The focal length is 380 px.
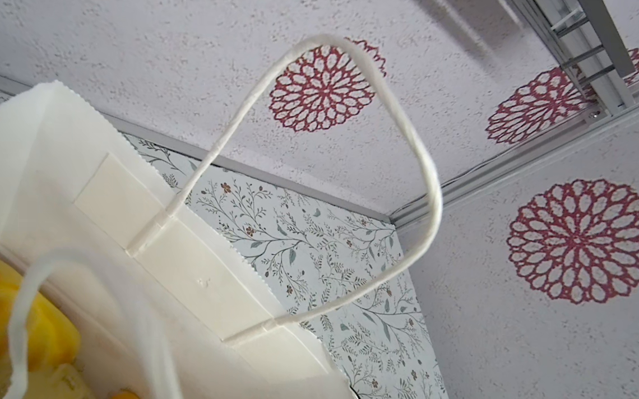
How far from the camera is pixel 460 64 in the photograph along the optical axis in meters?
0.64

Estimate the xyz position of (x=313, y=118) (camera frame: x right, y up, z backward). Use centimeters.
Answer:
(-1.9, 12.2, -64.7)

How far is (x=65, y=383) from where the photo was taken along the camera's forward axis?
0.24 m

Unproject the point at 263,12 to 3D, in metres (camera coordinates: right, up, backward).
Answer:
(-0.071, 0.204, -0.461)

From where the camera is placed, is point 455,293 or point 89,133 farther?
point 455,293

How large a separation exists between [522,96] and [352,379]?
20.52 inches

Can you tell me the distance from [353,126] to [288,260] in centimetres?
24.1

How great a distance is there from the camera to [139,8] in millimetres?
403

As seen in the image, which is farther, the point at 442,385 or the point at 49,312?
the point at 442,385

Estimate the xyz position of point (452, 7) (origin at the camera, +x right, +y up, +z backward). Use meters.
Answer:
(0.150, 0.217, -0.546)

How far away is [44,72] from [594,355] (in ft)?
3.11

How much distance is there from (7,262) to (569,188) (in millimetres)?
908

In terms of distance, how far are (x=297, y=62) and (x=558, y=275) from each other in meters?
0.62

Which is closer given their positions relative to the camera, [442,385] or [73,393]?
[73,393]

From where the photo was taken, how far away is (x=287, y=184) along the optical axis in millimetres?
719

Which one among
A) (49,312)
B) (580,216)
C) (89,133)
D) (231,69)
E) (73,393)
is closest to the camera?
(89,133)

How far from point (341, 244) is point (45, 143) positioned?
637mm

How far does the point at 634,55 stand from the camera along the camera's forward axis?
75.0 cm

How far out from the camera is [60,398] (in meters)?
0.23

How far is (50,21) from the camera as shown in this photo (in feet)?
1.22

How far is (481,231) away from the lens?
0.91m

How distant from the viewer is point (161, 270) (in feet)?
0.61

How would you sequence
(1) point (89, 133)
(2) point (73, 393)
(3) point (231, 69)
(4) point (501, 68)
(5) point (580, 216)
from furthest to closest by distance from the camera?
(5) point (580, 216)
(4) point (501, 68)
(3) point (231, 69)
(2) point (73, 393)
(1) point (89, 133)
